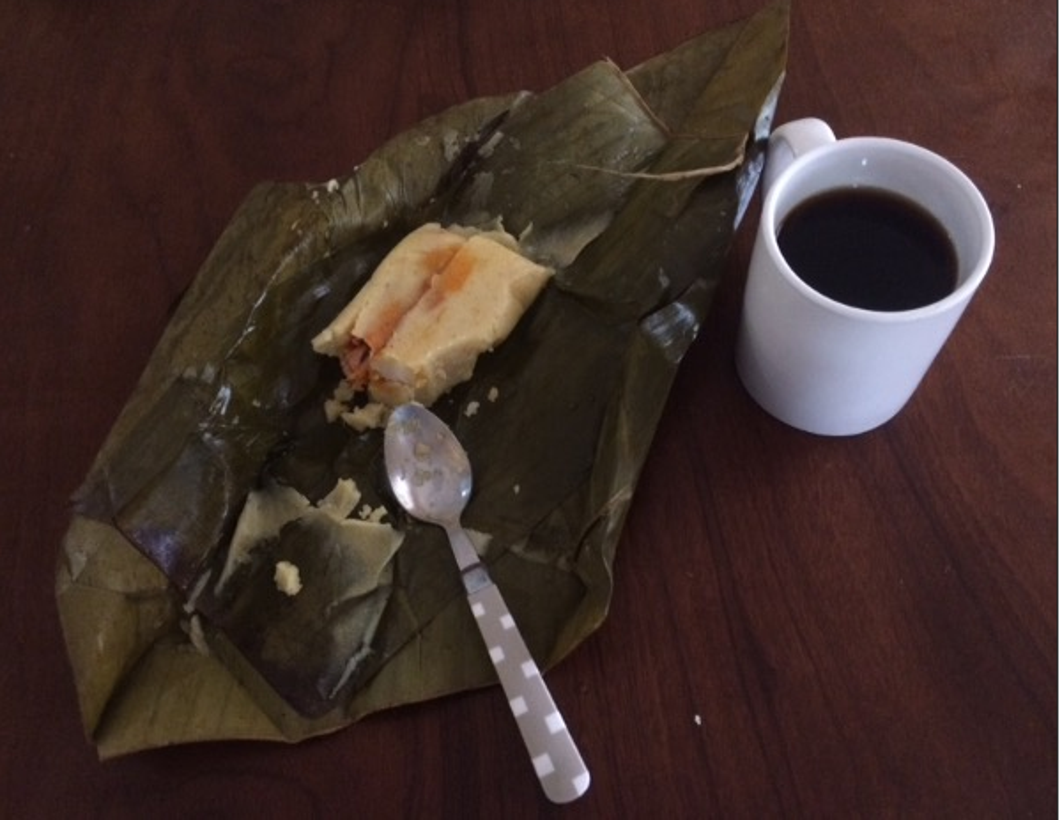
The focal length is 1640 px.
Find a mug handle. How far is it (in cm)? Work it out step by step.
Pixel: (793, 146)
Opposite edges: (763, 170), (822, 121)
Apparent span = √((822 - 763)² + (170 - 121)²) = 77 px
True span ≈ 2.8 cm
Depth = focal length × true span / apparent span = 1640 × 2.8 / 77 = 59.6 cm
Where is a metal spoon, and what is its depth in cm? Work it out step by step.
Pixel: (441, 503)
Opposite edges: (399, 408), (572, 797)
Apparent span = √((572 - 399)² + (797 - 408)²) = 426 px
True span ≈ 15.3 cm
Depth = focal length × true span / apparent span = 1640 × 15.3 / 426 = 58.9 cm
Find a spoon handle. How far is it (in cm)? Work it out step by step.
Pixel: (528, 696)
Opposite edges: (473, 571), (574, 799)
Apparent span = √((574 - 473)² + (799 - 571)²) = 249 px
True span ≈ 8.5 cm
Depth = focal length × true span / apparent span = 1640 × 8.5 / 249 = 56.0 cm
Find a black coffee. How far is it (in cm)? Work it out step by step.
Pixel: (869, 250)
Opposite edges: (781, 227), (958, 273)
Apparent span = √((958 - 781)² + (273 - 227)²) = 183 px
True span ≈ 6.6 cm
Depth = focal length × true span / apparent span = 1640 × 6.6 / 183 = 59.1 cm
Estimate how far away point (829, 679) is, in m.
0.573
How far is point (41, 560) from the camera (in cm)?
61.0
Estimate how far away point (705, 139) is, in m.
0.649
